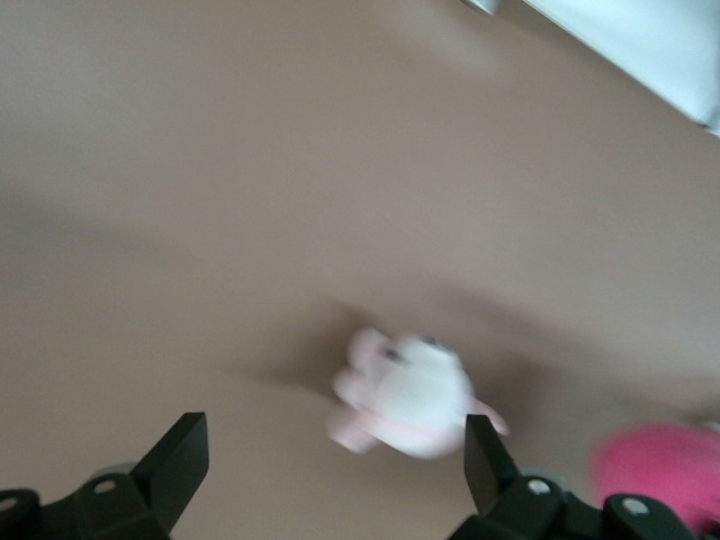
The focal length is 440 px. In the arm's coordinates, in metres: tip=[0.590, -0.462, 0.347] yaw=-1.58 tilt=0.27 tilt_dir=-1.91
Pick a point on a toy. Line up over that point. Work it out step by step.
Toy: pixel (406, 393)
Where the gripper would land: (276, 279)
Gap right in the image ≈ 0.103 m
Gap up in the image ≈ -0.087 m
Image right, in the arm's axes = (cos(yaw), sin(yaw)) = (cos(-1.58), sin(-1.58)) = (-0.009, -1.000)
Image up, in the arm's axes = (-sin(yaw), cos(yaw)) = (1.000, -0.009)
Move = gap right × image right + gap up × image up = 0.103 × (-0.009, -1.000) + (-0.087) × (1.000, -0.009) = (-0.088, -0.102) m
Goal = tip + move = (0.590, -0.462) + (-0.088, -0.102) = (0.502, -0.564) m
Length of the move = √((-0.088)² + (-0.102)²) = 0.135 m
Lined up to begin with (within 0.02 m)? 0.135 ≥ 0.02, so no
